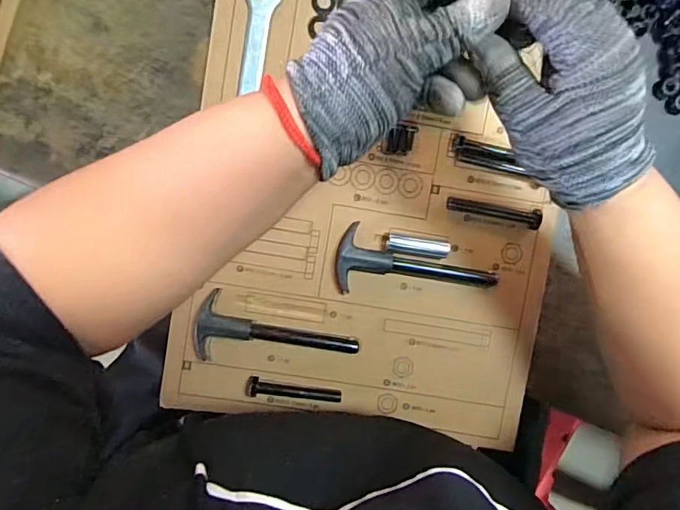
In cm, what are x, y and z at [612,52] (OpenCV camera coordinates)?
(12.8, -9.5, 23.1)

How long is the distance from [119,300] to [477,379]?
29.6 cm

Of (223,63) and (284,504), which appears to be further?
(223,63)

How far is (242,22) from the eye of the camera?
1.251 ft

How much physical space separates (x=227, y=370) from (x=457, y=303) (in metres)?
0.20

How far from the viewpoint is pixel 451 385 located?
1.372 feet

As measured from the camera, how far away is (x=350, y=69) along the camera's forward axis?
0.24 m

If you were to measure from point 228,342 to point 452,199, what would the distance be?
0.22 m

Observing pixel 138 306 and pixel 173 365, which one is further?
pixel 173 365

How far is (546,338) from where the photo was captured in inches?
16.92

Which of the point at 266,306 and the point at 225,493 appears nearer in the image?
the point at 225,493

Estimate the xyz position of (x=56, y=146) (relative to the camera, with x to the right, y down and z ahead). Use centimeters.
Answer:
(-22.4, -8.6, 38.9)

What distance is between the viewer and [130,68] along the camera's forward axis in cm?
38.9

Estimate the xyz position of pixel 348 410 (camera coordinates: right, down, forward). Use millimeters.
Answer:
(7, 131, 412)

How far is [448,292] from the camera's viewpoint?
411 millimetres

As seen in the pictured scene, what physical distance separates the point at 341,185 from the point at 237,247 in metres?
0.14

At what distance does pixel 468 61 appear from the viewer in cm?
27.1

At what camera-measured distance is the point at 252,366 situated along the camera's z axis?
40.8 centimetres

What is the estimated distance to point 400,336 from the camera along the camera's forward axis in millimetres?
414

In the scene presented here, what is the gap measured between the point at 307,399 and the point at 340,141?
239mm

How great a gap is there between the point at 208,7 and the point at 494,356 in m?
0.37
